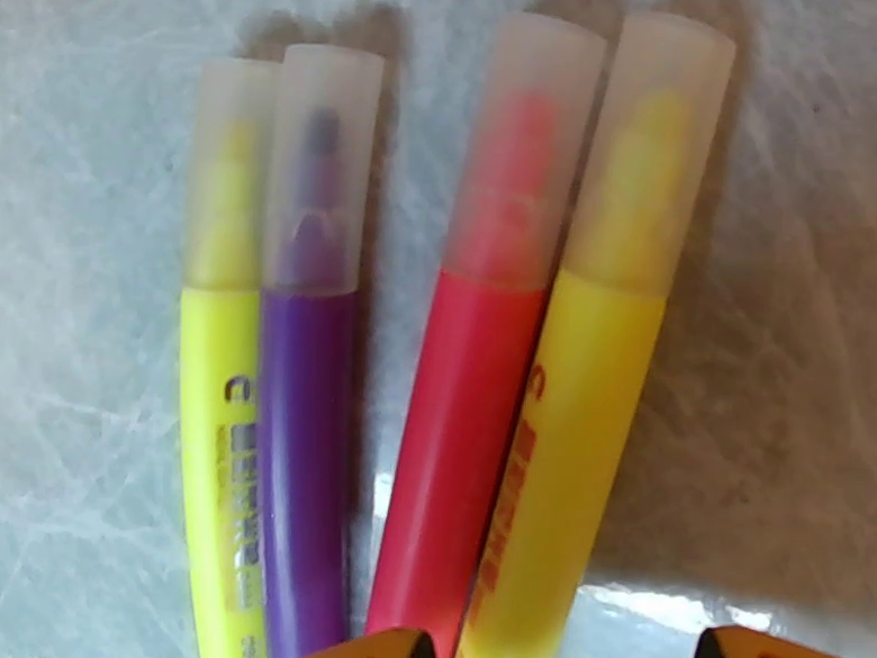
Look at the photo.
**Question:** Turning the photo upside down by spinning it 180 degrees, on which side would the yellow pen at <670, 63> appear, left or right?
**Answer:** left

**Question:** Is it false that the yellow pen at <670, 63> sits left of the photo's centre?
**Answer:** yes

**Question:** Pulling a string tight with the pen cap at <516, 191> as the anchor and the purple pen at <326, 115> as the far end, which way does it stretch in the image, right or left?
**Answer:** left

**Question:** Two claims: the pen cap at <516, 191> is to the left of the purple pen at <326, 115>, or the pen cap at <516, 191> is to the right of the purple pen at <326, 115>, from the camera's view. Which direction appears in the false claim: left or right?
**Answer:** left

